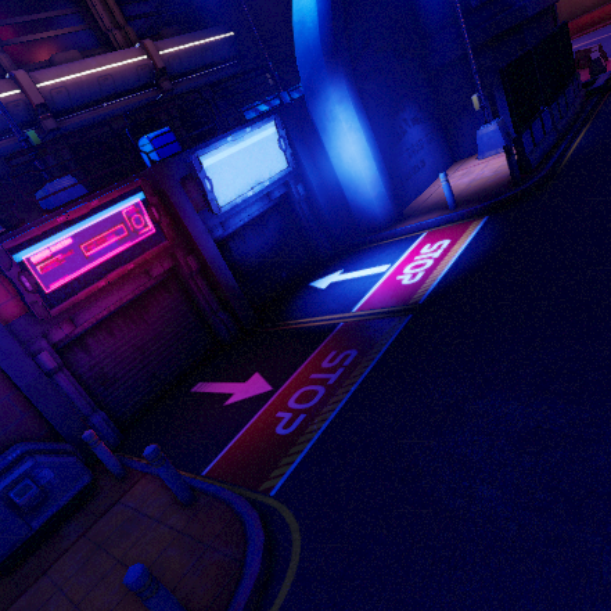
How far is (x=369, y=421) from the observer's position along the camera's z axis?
6.41 metres

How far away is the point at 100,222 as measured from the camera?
9.74 meters

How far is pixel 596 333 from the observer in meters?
5.96

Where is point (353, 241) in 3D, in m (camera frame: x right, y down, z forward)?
(1.62, -2.06, 15.39)

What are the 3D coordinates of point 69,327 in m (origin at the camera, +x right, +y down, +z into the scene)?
(-5.26, 0.53, 9.79)

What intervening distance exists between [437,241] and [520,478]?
8.51 metres

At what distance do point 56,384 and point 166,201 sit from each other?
5133mm

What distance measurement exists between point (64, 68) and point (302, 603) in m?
17.2

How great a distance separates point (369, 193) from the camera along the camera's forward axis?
1469 cm

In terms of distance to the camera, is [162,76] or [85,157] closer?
[85,157]

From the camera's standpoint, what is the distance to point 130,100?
55.8 feet

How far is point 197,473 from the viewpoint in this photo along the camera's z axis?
724 cm

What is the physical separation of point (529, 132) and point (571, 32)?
139 feet

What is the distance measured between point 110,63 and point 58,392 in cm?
1265

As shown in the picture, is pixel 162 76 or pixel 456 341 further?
pixel 162 76

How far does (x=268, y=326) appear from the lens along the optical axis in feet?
40.5

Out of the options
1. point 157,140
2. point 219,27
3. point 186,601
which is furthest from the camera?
point 219,27

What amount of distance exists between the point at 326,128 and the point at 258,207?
3155 millimetres

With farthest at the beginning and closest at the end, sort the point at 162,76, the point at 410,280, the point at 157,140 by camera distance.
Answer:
the point at 162,76
the point at 157,140
the point at 410,280

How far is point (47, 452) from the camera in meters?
7.73

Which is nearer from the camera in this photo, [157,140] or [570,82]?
[157,140]

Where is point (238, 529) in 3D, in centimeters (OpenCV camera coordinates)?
(-84, 284, 527)

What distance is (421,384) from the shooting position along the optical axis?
21.9 ft
